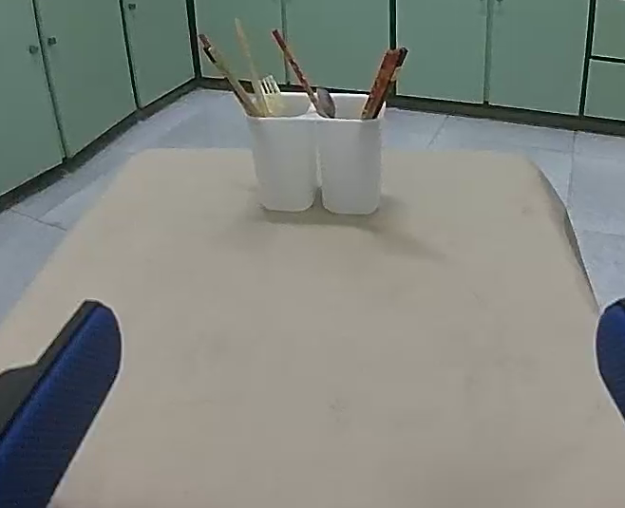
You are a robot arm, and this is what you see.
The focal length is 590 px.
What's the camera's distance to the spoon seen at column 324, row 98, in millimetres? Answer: Around 632 mm.
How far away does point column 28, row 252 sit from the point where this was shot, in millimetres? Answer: Around 1513 mm.
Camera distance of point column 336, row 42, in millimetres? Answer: Around 2140 mm.
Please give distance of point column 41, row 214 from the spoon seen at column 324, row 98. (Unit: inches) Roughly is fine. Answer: Around 54 in.
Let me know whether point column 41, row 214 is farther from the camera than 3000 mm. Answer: No.
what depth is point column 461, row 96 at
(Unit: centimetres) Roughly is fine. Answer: Around 205 cm.
